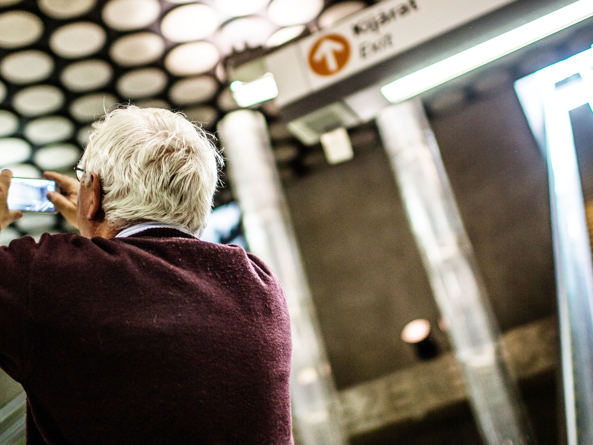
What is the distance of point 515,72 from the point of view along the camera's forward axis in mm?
9315

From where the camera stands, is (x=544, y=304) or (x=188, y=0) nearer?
(x=188, y=0)

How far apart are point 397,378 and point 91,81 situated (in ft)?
18.3

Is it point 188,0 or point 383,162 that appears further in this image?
point 383,162

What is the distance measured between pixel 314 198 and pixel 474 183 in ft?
8.32

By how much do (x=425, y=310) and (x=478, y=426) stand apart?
173cm

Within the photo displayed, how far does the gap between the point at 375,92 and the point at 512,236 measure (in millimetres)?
5104

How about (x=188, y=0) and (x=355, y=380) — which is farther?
(x=355, y=380)

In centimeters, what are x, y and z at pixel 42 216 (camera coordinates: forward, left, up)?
(1086, 420, 10)

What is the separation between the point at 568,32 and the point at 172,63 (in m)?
4.88

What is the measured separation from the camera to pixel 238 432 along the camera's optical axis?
3.82 ft

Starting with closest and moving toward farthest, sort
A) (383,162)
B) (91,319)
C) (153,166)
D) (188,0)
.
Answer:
(91,319) < (153,166) < (188,0) < (383,162)

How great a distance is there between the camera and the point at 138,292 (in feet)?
3.74

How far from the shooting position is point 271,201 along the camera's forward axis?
757cm

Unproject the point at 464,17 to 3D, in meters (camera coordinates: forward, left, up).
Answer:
(4.50, -1.15, 1.41)

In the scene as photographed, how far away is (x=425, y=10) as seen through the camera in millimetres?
4663

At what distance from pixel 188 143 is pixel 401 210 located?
28.7 feet

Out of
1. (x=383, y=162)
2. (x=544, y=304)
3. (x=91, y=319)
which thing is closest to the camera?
(x=91, y=319)

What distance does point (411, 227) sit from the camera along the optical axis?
984 cm

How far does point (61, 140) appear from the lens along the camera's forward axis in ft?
28.7

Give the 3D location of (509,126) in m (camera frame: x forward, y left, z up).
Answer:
(9.44, -3.07, 1.38)

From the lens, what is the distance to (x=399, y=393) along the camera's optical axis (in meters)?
8.98

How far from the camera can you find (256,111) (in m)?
8.67
